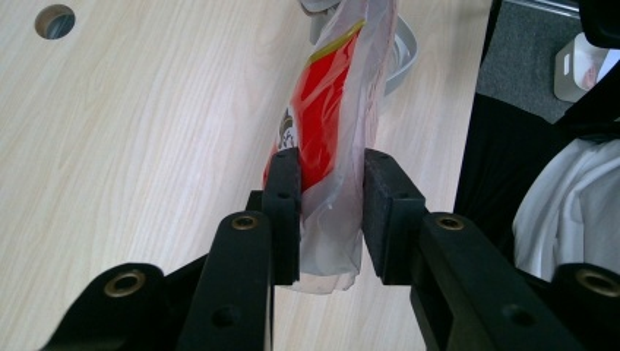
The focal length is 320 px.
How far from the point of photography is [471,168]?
432mm

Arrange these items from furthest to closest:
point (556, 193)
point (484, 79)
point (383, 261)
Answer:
point (484, 79)
point (556, 193)
point (383, 261)

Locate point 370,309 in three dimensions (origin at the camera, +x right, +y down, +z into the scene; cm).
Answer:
(6.2, 13.5, 32.1)

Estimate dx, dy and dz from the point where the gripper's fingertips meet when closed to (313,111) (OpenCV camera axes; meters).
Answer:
(-0.009, -0.024, 0.000)

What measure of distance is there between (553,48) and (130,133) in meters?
1.323

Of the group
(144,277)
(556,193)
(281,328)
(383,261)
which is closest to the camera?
(144,277)

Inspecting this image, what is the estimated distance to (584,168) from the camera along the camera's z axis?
37.5 centimetres

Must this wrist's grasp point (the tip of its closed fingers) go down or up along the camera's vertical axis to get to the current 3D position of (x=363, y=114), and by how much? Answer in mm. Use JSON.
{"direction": "up", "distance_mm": 21}

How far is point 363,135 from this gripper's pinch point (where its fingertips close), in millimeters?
19

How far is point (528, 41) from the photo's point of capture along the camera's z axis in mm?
1086

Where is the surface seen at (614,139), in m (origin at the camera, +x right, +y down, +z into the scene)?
(0.386, -0.046, 0.399)

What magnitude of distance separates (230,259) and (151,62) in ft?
1.283

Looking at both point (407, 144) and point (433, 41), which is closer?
point (407, 144)

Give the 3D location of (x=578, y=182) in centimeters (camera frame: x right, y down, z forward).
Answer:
(30.6, 0.7, 35.9)

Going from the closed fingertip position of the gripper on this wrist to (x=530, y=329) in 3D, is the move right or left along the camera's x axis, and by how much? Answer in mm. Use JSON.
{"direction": "right", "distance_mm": 24}

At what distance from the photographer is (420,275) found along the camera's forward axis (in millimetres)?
81

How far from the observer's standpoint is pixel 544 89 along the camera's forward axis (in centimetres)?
104.5

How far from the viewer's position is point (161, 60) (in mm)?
380

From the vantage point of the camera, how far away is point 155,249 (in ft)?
1.092

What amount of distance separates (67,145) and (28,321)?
0.606 feet

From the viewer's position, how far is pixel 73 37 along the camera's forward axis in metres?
0.386

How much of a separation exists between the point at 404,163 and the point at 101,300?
1.088ft

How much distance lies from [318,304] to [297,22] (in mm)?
329

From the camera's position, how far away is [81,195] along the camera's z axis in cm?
34.5

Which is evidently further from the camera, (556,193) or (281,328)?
(556,193)

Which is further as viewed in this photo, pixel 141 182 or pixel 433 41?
pixel 433 41

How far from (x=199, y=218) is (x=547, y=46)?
1.293m
